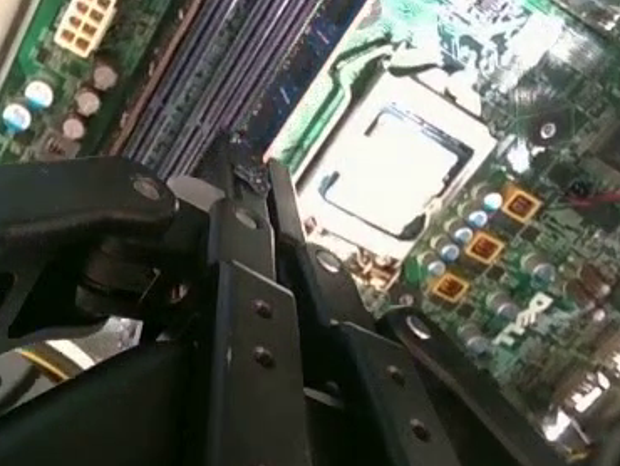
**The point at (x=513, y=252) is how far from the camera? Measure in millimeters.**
245 mm

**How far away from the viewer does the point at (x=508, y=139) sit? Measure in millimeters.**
222 mm

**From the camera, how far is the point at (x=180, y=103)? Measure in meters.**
0.187 m

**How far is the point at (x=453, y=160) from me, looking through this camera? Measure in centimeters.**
21.7 cm

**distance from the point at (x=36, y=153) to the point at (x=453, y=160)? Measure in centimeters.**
13.0 cm

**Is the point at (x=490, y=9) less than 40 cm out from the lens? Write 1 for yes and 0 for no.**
1

